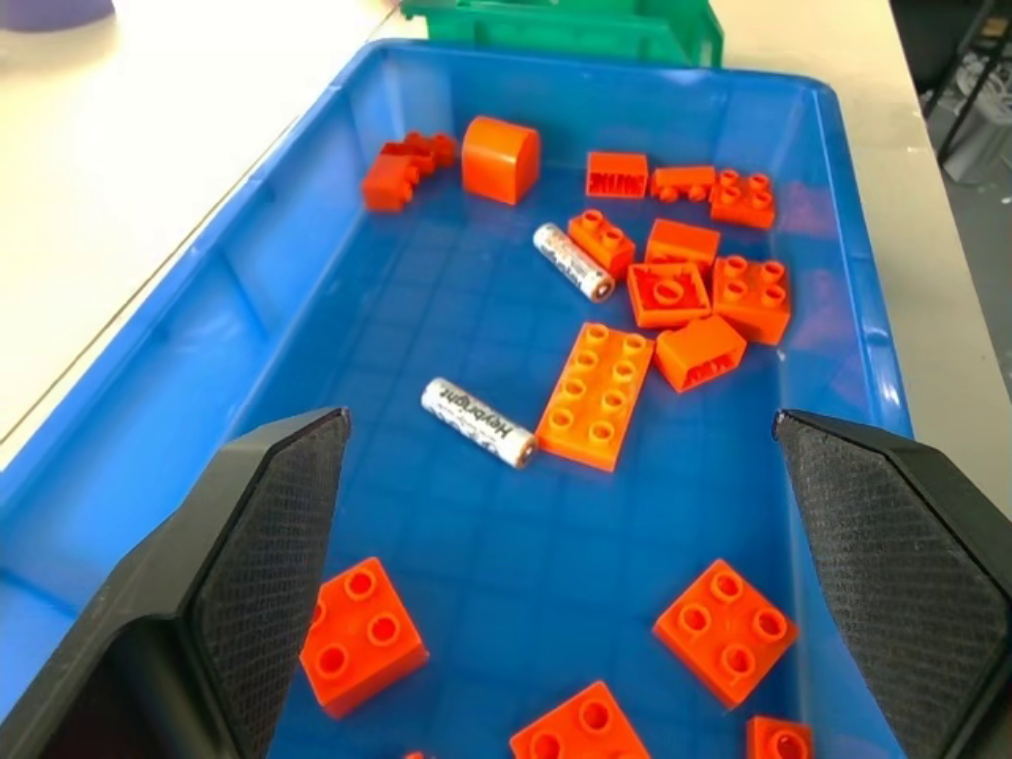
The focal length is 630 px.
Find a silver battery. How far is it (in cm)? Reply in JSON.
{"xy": [554, 244], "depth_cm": 27.8}
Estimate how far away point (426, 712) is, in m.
0.17
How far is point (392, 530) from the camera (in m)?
0.21
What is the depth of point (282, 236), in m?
0.25
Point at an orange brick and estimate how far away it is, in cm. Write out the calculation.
Pixel: (585, 422)
Edges: (558, 381), (633, 407)
Size in pixels = √((633 − 558)² + (407 − 381)²) = 79 px
Real size ≈ 2.9 cm
Distance = focal length × real size / size in pixels = 630 × 2.9 / 79 = 23.1 cm
